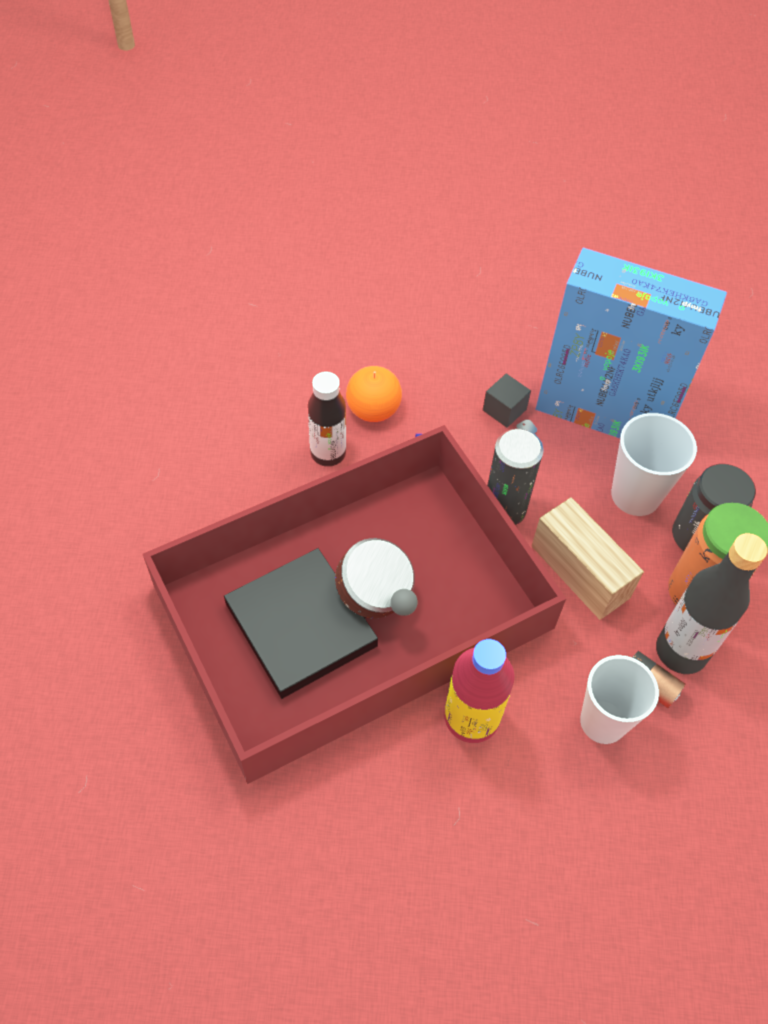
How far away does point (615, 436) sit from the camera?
1.301 meters

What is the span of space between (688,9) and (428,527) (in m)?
1.176

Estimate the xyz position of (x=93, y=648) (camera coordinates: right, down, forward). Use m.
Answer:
(-0.321, 0.151, 1.130)

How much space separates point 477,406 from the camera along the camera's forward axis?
1.323 m

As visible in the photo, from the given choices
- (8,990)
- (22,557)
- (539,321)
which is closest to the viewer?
(8,990)

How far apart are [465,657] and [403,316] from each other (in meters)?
0.578

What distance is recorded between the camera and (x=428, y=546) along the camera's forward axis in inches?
47.52

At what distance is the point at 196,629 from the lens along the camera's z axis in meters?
1.142

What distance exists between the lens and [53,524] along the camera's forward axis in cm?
121.2

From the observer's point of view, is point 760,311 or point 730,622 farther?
point 760,311

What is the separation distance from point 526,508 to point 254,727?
40.3 cm

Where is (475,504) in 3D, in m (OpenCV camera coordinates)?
(0.108, -0.009, 1.207)

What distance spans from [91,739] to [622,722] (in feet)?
1.798

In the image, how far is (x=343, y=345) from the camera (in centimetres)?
137.1

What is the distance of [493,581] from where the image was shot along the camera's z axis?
3.887 ft

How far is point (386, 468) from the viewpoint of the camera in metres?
1.212

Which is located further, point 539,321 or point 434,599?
point 539,321
